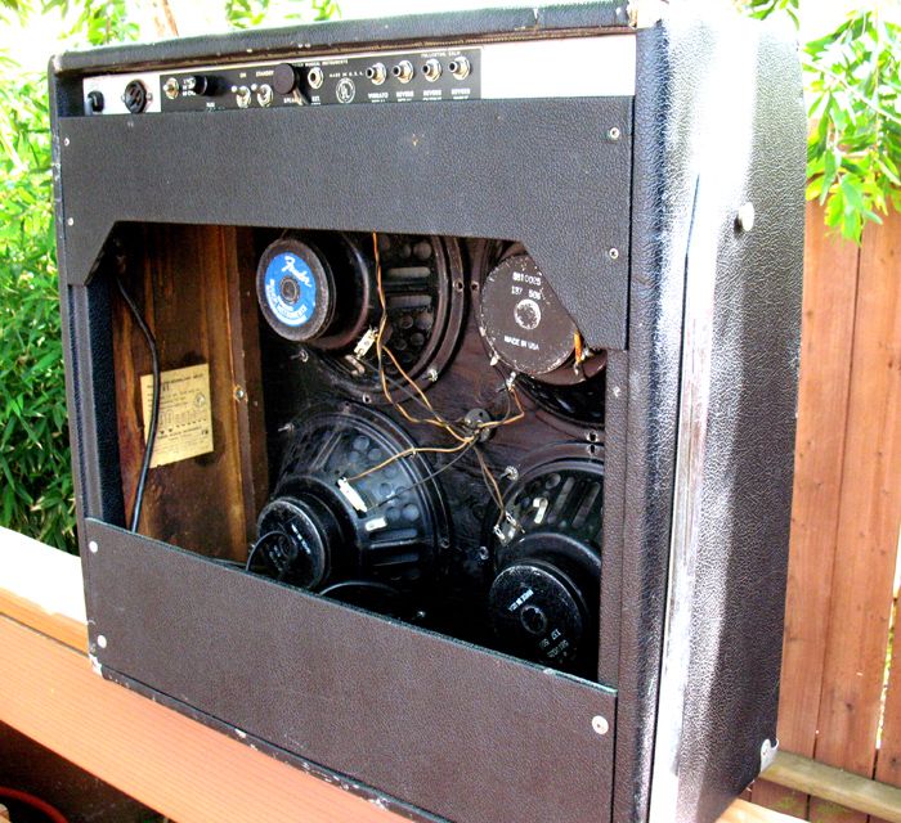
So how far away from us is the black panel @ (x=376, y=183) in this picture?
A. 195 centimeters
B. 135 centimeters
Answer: B
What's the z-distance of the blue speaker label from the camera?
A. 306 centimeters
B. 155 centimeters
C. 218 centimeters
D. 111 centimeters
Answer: B
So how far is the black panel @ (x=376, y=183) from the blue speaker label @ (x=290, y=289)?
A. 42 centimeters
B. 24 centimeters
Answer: B
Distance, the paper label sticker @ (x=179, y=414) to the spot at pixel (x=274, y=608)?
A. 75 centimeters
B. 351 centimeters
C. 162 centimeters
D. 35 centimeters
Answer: D
